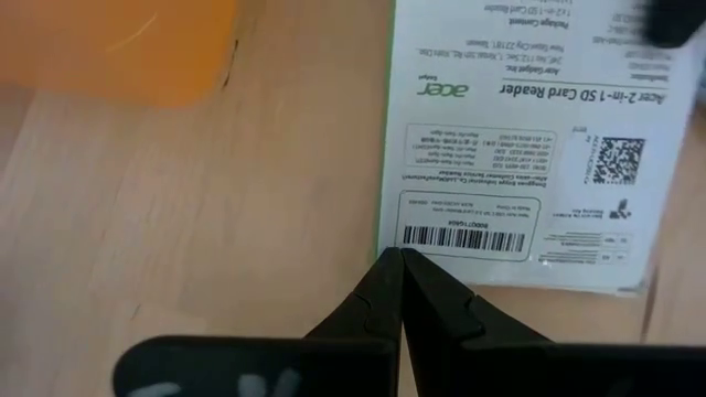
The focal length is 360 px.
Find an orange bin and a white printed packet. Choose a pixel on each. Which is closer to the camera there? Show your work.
Orange bin: at (140, 51), depth: about 13.9 cm
White printed packet: at (541, 105), depth: about 10.7 cm
Comparison: 10.7 < 13.9
Answer: white printed packet
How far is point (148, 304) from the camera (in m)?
0.121
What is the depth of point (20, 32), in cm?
14.2
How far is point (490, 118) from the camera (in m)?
0.108
